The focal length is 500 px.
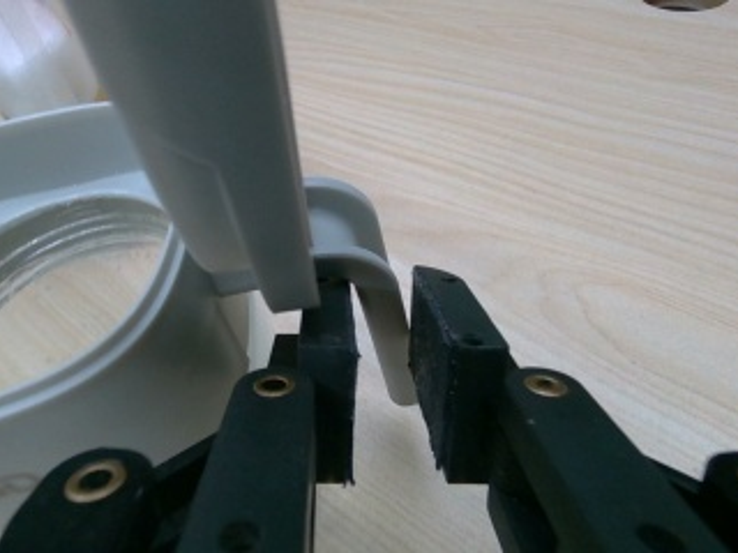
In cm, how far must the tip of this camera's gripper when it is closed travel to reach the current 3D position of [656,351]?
10.9

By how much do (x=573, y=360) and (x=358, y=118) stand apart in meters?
0.171

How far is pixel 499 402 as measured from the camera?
7.6 centimetres

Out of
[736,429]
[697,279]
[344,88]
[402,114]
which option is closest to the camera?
[736,429]

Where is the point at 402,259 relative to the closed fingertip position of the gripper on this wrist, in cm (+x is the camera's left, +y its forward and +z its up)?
(-1.1, 9.3, 1.4)

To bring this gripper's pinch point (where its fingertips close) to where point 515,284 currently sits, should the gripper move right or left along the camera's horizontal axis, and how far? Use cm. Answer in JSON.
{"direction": "right", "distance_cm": 5.3}

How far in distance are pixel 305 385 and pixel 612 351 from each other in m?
0.135

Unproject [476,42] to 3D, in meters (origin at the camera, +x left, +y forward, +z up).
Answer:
(-0.066, 0.313, 0.145)

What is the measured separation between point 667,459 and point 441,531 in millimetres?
68

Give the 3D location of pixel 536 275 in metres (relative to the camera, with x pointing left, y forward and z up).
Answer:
(-0.063, 0.194, 0.000)

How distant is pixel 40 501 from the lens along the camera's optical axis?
0.051 metres

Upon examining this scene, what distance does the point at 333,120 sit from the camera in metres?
0.275

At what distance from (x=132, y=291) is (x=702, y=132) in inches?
10.43

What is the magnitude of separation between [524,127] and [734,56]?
0.407 ft

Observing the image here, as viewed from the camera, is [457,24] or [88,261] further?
[457,24]

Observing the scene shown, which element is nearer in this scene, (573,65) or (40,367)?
(40,367)

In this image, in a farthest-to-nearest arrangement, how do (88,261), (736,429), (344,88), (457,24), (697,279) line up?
(457,24), (344,88), (88,261), (697,279), (736,429)

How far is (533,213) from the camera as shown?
0.215m

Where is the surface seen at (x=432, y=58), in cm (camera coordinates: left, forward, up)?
(-3.8, 30.7, 13.3)

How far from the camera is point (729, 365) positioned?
0.538 ft

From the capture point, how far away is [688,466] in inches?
5.73

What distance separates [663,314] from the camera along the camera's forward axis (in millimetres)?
178

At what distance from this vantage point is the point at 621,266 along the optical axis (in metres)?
0.193

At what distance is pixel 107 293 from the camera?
8.24 inches

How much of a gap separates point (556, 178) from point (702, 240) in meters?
0.060

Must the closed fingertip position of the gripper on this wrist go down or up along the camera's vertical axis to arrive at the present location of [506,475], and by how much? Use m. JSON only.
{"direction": "down", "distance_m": 0.022}

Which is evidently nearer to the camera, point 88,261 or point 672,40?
point 88,261
